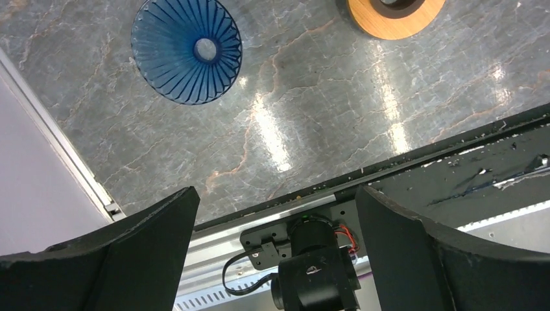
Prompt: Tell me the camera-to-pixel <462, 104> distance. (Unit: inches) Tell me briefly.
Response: Somewhere near 13.3 inches.

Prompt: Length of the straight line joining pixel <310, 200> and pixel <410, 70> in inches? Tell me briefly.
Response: That's roughly 8.0 inches.

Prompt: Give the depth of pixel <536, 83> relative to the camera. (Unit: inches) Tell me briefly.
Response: 13.0 inches or so.

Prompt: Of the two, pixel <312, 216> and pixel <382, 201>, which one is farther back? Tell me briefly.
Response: Pixel <312, 216> is the more distant one.

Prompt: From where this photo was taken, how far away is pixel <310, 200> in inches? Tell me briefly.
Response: Depth: 15.2 inches.

